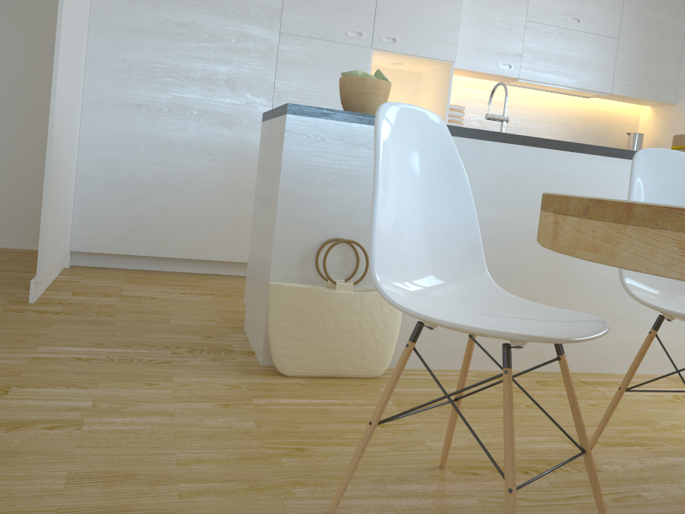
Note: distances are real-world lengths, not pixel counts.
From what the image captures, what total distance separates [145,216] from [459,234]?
2790 mm

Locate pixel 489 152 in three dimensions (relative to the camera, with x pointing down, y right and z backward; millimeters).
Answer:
(-407, 573, -2527)

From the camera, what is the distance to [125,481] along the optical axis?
1.48 metres

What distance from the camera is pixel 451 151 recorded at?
5.24 ft

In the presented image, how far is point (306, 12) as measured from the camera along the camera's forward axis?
13.2 ft

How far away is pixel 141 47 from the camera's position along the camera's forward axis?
3800 millimetres

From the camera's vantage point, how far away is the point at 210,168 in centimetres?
401

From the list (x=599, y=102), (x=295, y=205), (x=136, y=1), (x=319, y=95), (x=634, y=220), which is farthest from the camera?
(x=599, y=102)

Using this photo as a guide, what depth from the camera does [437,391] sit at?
234 centimetres

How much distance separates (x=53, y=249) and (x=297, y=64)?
5.99 feet

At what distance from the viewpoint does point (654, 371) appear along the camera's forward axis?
9.48ft

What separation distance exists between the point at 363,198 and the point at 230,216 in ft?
6.03

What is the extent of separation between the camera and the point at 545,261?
266 centimetres

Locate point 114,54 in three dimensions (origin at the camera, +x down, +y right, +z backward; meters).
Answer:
(-1.18, -1.33, -3.77)

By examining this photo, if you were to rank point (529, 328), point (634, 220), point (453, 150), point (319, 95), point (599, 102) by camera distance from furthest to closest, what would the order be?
point (599, 102)
point (319, 95)
point (453, 150)
point (529, 328)
point (634, 220)

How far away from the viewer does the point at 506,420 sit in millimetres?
1210

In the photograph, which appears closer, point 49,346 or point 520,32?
point 49,346

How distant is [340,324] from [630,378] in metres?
0.94

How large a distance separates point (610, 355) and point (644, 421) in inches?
23.4

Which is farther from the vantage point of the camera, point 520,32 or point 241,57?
point 520,32

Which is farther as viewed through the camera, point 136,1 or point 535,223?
point 136,1

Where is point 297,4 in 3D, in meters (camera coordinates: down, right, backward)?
(-1.57, -0.28, -4.00)

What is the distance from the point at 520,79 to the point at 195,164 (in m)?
2.43
